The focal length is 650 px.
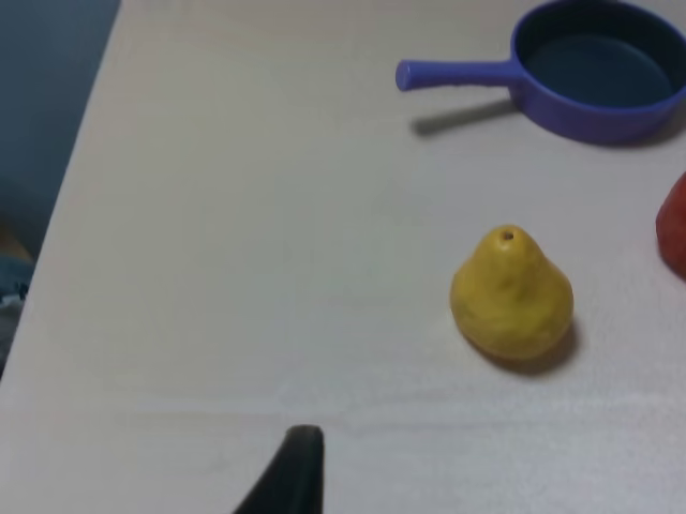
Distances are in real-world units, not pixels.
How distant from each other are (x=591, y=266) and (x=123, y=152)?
34.3 centimetres

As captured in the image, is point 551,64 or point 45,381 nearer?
point 45,381

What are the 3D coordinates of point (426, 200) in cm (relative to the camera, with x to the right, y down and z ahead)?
(5.5, -4.3, 46.1)

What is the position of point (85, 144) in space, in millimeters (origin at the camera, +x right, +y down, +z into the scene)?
(-199, -89, 495)

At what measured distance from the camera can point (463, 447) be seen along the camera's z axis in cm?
36.2

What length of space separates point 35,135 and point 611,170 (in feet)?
2.271

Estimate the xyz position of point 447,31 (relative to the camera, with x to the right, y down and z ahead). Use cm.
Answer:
(8.5, -19.7, 56.2)

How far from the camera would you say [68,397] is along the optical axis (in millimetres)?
384

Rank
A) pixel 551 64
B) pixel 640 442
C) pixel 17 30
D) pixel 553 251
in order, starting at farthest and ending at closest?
pixel 17 30, pixel 551 64, pixel 553 251, pixel 640 442

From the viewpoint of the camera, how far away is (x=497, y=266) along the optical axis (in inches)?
13.66

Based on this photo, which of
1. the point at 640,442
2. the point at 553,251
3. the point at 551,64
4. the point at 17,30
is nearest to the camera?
the point at 640,442

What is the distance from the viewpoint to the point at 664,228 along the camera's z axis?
1.365 ft

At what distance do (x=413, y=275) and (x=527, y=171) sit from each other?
0.410 feet

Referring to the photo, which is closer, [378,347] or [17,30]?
[378,347]

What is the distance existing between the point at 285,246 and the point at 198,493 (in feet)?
0.542

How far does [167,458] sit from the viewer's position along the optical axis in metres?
0.363

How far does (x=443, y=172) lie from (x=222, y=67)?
0.208m

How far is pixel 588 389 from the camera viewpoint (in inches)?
14.91

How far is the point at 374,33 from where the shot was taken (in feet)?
1.838

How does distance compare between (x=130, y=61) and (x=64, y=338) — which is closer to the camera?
(x=64, y=338)

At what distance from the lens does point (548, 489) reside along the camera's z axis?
1.145ft

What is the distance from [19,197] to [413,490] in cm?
78.3

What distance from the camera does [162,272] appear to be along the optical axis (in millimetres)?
431
